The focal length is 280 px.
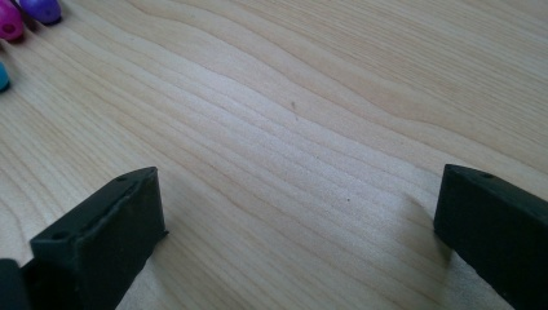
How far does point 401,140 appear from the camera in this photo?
11.1cm

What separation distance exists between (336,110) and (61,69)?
0.415 feet

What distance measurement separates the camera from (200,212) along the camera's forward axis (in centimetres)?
9.8

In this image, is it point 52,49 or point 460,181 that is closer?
point 460,181

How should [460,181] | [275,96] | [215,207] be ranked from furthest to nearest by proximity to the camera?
[275,96] → [215,207] → [460,181]

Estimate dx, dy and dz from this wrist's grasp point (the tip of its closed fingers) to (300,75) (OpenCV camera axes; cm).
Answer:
(0.3, -4.2, 1.4)

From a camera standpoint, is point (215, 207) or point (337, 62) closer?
point (215, 207)

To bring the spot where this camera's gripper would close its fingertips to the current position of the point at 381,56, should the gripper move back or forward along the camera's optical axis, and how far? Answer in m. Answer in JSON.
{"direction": "forward", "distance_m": 0.019}

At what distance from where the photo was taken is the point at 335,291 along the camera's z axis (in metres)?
0.09

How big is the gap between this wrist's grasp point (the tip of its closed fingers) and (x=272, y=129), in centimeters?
1.9

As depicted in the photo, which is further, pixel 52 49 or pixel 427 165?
pixel 52 49

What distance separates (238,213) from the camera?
0.320 ft

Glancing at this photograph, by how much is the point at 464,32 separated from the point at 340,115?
0.08m

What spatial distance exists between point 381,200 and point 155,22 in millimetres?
136

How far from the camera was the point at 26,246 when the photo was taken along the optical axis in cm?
9.2

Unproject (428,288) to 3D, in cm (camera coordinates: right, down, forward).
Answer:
(4.8, 4.1, 8.7)

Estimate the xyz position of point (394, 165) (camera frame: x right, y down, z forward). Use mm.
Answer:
(46, 4, 106)

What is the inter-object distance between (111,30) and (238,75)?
0.07m

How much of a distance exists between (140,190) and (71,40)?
11.5 cm

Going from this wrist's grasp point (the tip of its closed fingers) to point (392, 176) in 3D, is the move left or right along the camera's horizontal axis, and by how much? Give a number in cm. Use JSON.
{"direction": "right", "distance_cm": 3.5}

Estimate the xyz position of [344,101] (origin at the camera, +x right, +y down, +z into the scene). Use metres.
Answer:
(0.030, -0.023, 0.119)

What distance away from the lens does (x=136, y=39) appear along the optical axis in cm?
13.7

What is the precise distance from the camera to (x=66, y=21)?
0.471ft

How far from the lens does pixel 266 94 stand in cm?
12.1

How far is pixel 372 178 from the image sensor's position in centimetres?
10.3

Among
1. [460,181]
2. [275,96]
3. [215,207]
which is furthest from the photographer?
[275,96]

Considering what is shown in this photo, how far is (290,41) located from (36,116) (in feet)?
0.38
